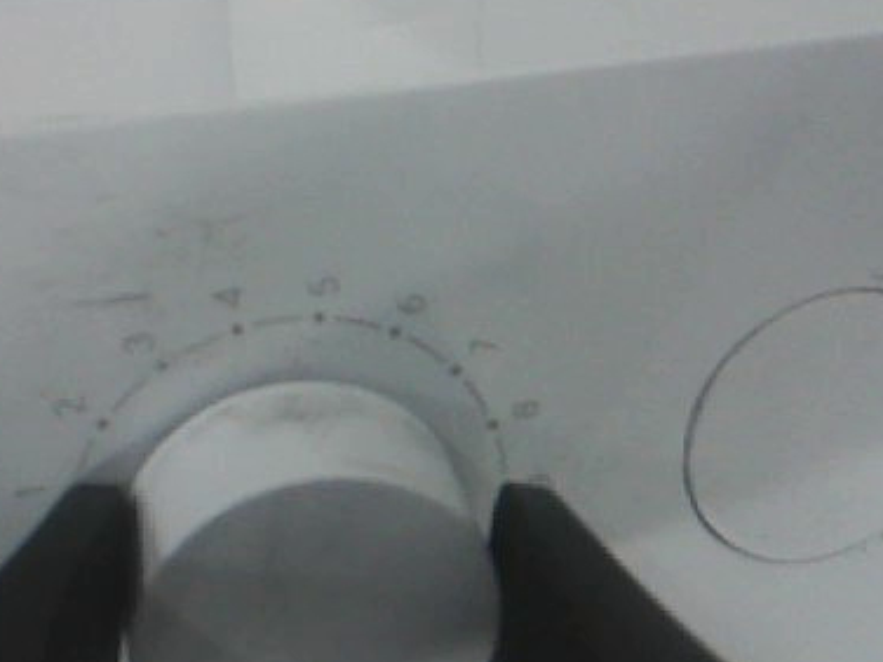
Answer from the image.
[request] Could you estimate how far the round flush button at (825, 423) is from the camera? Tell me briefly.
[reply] About 12.9 cm from the camera.
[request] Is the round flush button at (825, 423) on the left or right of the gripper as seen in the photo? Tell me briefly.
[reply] Right, no doubt.
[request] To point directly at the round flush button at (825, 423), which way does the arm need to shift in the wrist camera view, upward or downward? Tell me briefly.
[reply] Nudge it up.
